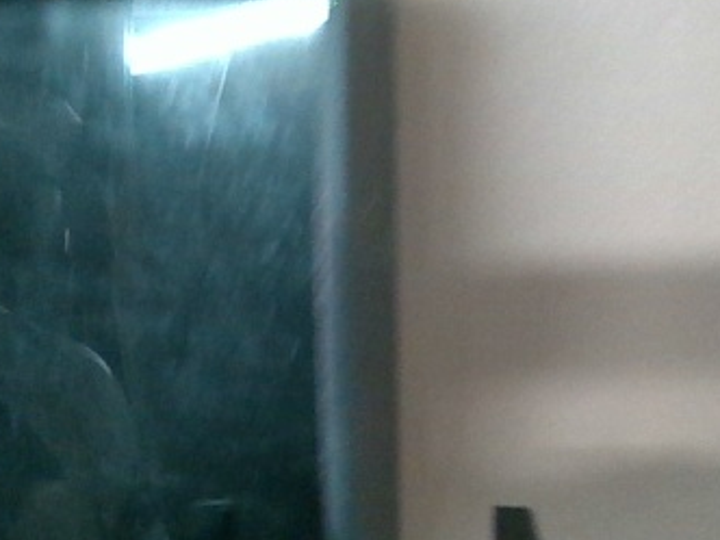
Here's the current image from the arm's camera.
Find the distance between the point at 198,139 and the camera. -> 9.2 inches or so.
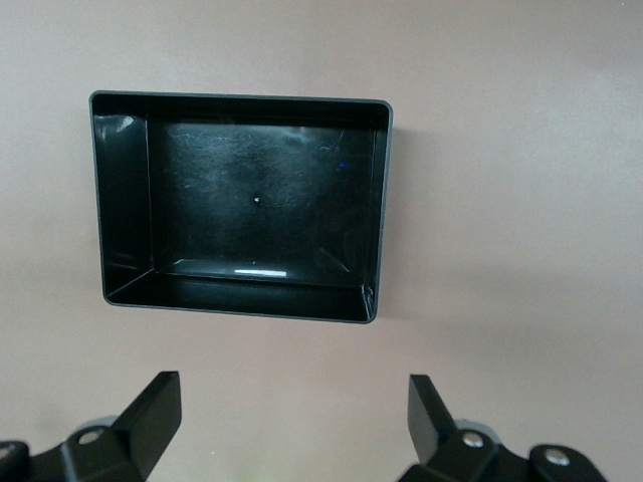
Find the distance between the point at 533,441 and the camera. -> 21.9 inches or so.
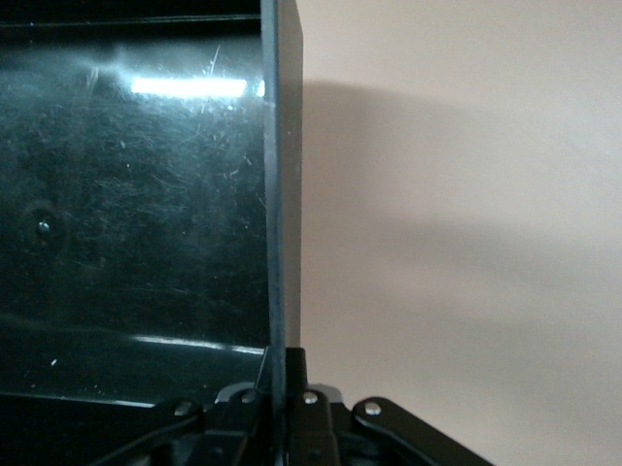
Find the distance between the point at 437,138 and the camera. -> 10.4 inches or so.
